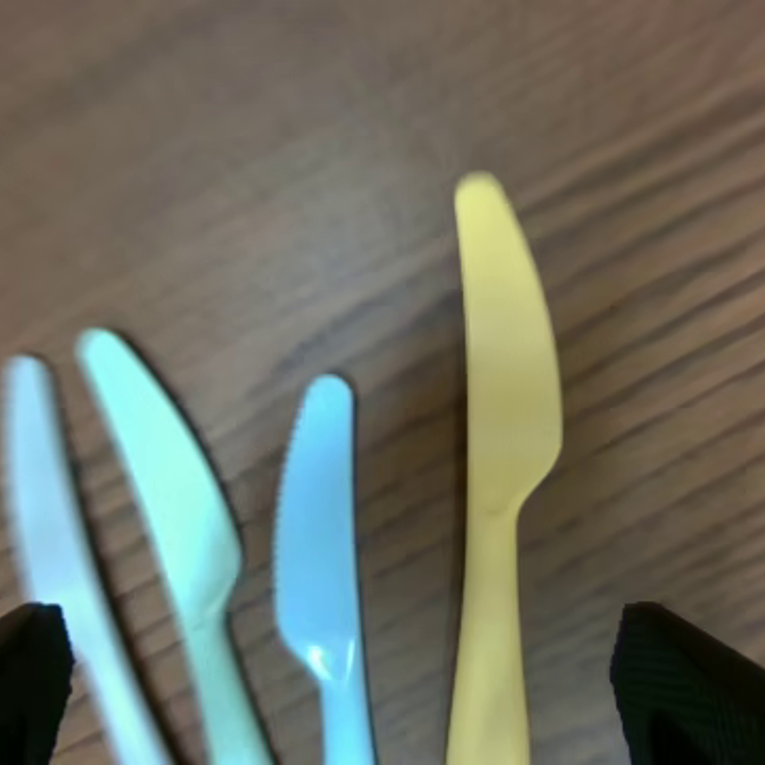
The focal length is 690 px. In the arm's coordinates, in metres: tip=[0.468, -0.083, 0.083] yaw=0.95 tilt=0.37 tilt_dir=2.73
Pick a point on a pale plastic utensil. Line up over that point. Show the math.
Pale plastic utensil: at (317, 534)
Where the gripper would land: (359, 491)
Gap right in the picture ≈ -0.010 m
Gap up in the picture ≈ -0.011 m
Picture right, in the arm's axes = (cos(yaw), sin(yaw)) = (cos(0.95), sin(0.95)) = (0.582, 0.813)
Picture up, in the arm's axes = (-sin(yaw), cos(yaw)) = (-0.813, 0.582)
Move = gap right * picture right + gap up * picture up = -0.010 * (0.582, 0.813) + (-0.011) * (-0.813, 0.582) = (0.003, -0.015) m
Target = tip + move = (0.468, -0.083) + (0.003, -0.015) = (0.471, -0.098) m
Distance to move = sqrt(0.003^2 + (-0.015)^2) = 0.015 m
Lined up to begin with (within 0.02 m)? 0.015 < 0.02, so yes
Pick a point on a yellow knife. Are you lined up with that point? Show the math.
Yellow knife: at (515, 423)
Where the gripper would land: (359, 491)
Gap right in the picture ≈ 0.039 m
Gap up in the picture ≈ 0.019 m
Picture right, in the arm's axes = (cos(yaw), sin(yaw)) = (cos(0.95), sin(0.95)) = (0.582, 0.813)
Picture up, in the arm's axes = (-sin(yaw), cos(yaw)) = (-0.813, 0.582)
Move = gap right * picture right + gap up * picture up = 0.039 * (0.582, 0.813) + 0.019 * (-0.813, 0.582) = (0.007, 0.043) m
Target = tip + move = (0.468, -0.083) + (0.007, 0.043) = (0.475, -0.040) m
Distance to move = sqrt(0.007^2 + 0.043^2) = 0.044 m
Lined up (within 0.02 m)? 0.044 >= 0.02, so no
